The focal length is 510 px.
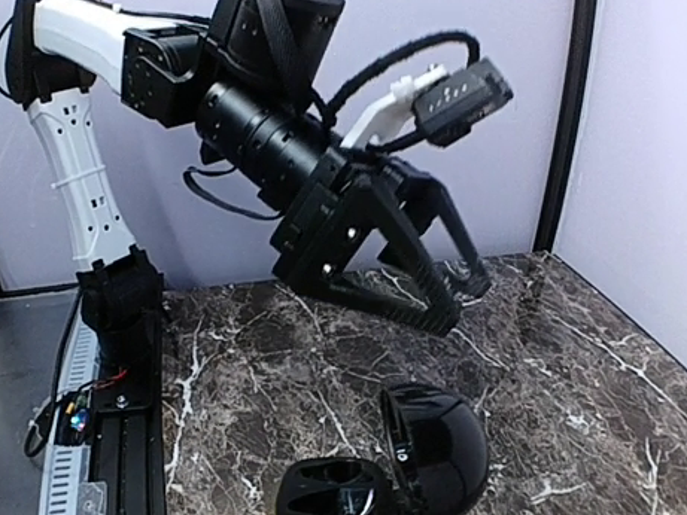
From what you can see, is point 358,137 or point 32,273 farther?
point 32,273

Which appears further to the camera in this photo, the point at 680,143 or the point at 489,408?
the point at 680,143

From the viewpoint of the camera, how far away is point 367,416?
0.541 meters

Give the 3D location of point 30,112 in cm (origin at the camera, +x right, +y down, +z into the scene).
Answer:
(-31.8, -15.4, 44.3)

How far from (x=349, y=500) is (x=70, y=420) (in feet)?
1.753

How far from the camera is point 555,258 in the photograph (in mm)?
914

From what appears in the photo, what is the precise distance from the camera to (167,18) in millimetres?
361

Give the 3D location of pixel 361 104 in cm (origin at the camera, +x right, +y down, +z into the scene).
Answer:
(2.8, -23.3, 75.8)

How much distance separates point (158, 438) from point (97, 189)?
27.1 centimetres

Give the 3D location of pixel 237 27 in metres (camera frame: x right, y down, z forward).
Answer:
(-0.058, -0.129, 0.262)

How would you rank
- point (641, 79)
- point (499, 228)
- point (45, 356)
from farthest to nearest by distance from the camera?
point (499, 228) > point (641, 79) > point (45, 356)

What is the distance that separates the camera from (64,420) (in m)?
0.491

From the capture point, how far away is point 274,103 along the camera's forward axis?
291 millimetres

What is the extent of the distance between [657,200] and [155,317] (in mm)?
772

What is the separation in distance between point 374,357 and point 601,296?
1.435 feet

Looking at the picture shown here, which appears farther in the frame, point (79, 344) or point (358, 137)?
point (79, 344)

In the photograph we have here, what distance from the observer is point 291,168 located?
278mm

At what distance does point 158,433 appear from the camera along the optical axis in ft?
1.635

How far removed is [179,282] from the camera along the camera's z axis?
0.794 meters

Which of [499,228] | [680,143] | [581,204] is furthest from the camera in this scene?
[499,228]

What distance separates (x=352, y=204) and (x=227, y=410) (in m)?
0.387

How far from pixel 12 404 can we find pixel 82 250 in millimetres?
217

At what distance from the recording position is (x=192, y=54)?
30.0cm
